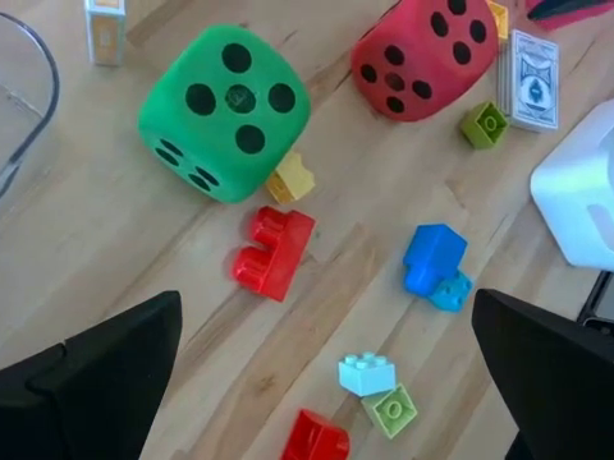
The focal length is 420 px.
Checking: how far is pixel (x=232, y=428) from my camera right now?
296 mm

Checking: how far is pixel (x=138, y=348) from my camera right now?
82 mm

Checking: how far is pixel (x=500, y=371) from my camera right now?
96 mm

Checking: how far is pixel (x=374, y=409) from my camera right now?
322 mm

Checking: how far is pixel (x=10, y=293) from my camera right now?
244 mm

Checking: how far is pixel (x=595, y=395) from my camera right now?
71 mm

